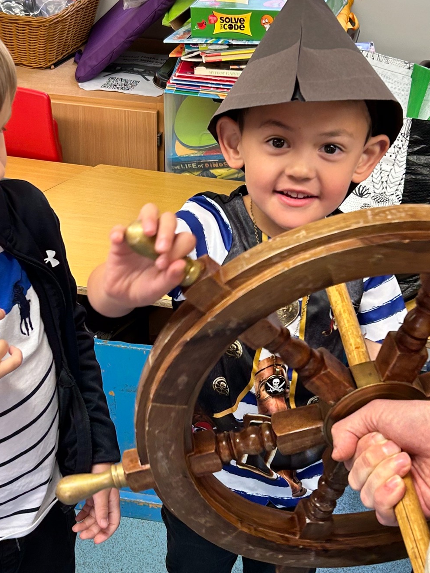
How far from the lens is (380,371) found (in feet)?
2.52

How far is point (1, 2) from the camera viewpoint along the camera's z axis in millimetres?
2235

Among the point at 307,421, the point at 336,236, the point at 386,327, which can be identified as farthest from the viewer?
the point at 386,327

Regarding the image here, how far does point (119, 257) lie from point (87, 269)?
96 cm

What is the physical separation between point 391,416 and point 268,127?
37cm

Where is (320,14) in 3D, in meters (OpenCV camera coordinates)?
(0.12, -0.30, 0.85)

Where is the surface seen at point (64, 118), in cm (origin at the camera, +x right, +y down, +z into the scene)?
(-45, -50, 227)

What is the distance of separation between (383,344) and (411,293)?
0.95m

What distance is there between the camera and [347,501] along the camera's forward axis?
1998 millimetres

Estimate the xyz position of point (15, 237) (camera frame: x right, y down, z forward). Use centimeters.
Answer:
(-27, -7, 101)

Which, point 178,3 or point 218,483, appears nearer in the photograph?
point 218,483

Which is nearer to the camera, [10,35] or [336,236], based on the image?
[336,236]

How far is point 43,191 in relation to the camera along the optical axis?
80.0 inches

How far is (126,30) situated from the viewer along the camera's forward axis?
7.33ft

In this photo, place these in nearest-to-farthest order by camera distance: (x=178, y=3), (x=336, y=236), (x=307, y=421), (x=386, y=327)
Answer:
(x=336, y=236), (x=307, y=421), (x=386, y=327), (x=178, y=3)

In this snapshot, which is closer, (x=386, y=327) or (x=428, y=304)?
(x=428, y=304)

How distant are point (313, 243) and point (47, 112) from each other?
67.0 inches

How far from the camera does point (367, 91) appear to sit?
824 mm

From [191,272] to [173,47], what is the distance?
81.1 inches

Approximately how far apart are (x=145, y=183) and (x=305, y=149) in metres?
1.24

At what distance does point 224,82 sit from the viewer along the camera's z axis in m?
1.88

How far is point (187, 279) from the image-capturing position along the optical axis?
2.08 ft

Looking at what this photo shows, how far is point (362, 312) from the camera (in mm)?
1039
